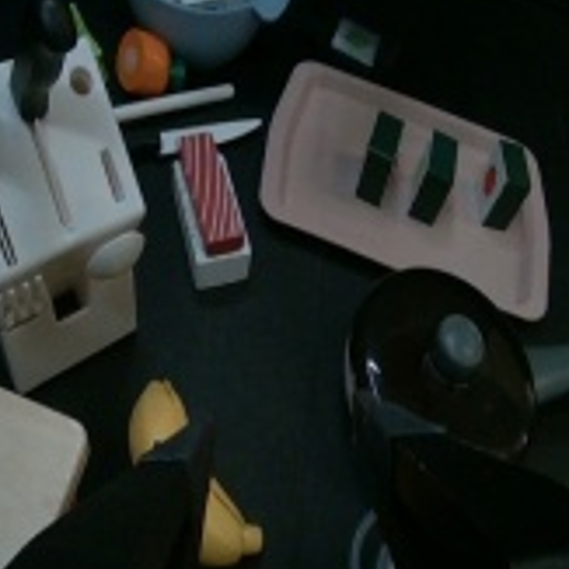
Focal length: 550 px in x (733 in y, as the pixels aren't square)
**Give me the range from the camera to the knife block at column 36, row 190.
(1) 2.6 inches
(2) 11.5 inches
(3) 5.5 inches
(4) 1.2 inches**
(2) 11.5 inches

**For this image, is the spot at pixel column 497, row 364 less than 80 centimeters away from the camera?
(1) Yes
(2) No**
(1) Yes

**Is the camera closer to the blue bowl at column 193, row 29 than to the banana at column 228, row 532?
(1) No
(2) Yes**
(1) No

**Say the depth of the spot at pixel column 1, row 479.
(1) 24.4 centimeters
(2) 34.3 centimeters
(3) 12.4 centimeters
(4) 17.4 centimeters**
(1) 24.4 centimeters

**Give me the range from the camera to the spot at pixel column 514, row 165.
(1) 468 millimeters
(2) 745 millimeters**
(1) 468 millimeters

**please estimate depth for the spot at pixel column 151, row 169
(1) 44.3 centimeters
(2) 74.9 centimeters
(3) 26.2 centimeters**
(1) 44.3 centimeters

